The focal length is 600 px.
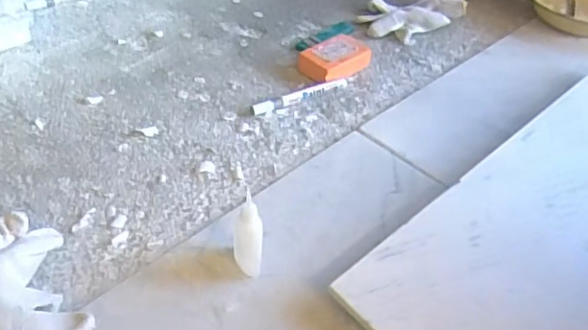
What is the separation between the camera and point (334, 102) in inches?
31.13

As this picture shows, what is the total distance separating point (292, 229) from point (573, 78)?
0.471 metres

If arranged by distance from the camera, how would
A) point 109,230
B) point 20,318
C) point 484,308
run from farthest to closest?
1. point 109,230
2. point 484,308
3. point 20,318

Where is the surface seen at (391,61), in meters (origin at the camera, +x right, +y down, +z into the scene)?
(0.142, -0.150, 0.872)

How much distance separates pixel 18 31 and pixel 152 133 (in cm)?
25.9

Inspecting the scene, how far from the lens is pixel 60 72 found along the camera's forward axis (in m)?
0.800

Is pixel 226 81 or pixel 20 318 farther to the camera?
pixel 226 81

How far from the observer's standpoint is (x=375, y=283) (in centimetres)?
54.7

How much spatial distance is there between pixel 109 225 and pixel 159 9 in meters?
0.440

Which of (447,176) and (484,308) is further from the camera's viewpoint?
(447,176)

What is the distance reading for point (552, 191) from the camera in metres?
0.665

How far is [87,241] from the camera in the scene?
1.972 feet

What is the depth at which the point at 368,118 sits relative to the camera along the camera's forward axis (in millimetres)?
775

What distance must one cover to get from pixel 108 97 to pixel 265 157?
0.227 m

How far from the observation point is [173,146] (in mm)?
711

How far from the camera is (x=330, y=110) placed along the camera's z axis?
78.0 cm

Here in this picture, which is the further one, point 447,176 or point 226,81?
point 226,81

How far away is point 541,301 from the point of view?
1.865 ft

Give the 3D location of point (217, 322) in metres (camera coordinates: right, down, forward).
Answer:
(-0.068, 0.140, 0.531)

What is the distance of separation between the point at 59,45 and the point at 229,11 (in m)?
0.259

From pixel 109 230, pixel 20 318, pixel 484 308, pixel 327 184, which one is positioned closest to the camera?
pixel 20 318

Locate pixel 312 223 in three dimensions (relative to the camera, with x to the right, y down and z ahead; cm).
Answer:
(2.0, 6.1, 62.6)

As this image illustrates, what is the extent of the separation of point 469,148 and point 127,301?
0.424 meters
